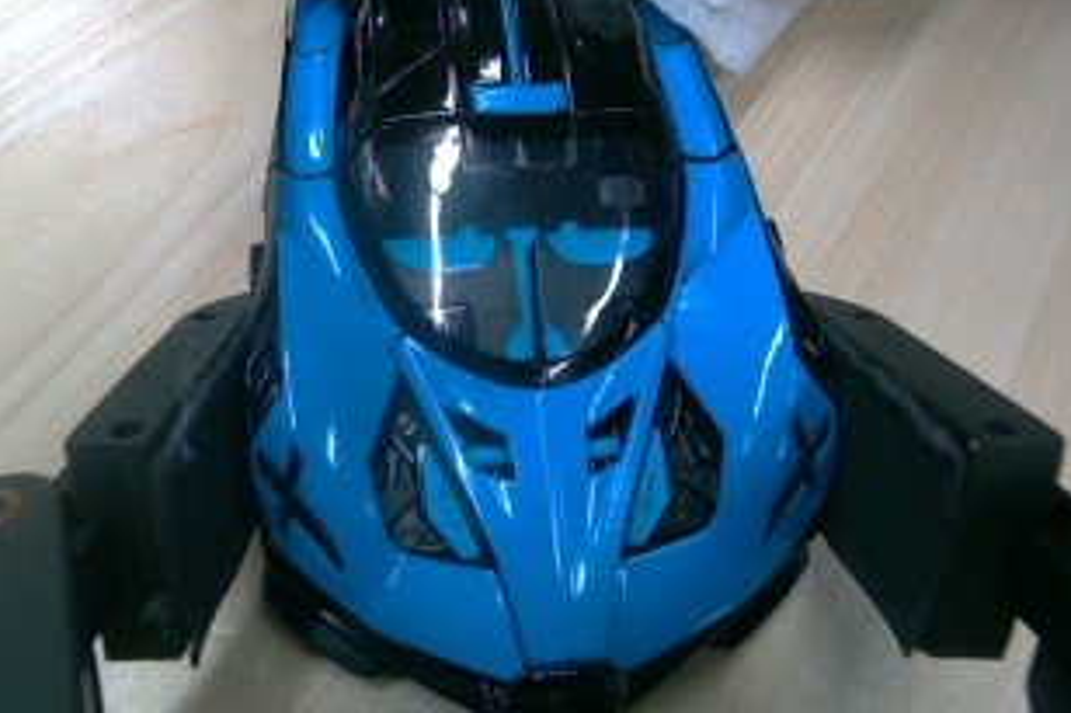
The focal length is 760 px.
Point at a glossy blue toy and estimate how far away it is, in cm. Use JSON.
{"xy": [540, 426], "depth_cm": 8.3}
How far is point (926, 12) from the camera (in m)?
0.152
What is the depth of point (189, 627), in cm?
6.5
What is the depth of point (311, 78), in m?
0.105
